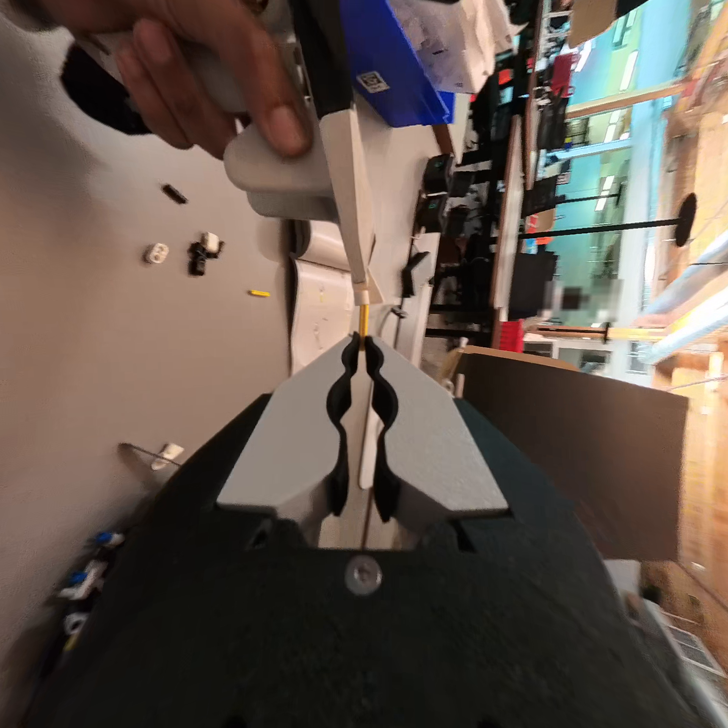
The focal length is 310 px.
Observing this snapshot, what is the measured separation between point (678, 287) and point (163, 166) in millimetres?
5640

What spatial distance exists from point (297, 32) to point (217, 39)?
0.098 feet

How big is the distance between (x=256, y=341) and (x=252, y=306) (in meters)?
0.036

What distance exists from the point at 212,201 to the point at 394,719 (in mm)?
320

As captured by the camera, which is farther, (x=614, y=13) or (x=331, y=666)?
(x=614, y=13)

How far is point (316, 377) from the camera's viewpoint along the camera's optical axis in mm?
102

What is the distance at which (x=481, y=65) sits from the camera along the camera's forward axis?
1.340 feet

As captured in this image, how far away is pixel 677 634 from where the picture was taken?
12.386 feet

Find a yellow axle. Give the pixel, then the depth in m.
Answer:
(364, 321), 0.151 m

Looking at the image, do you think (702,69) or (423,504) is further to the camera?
(702,69)

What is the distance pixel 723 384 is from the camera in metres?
3.919

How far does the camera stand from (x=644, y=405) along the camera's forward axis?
0.516 meters

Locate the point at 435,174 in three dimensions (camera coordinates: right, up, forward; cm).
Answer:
(15.5, 40.8, 65.9)

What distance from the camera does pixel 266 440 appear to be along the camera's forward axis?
7.9 cm

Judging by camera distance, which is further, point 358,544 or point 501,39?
point 358,544

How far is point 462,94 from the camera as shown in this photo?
0.772 metres

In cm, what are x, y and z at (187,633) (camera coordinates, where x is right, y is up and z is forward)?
(-2.5, -3.8, 4.3)

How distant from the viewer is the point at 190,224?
24.9cm
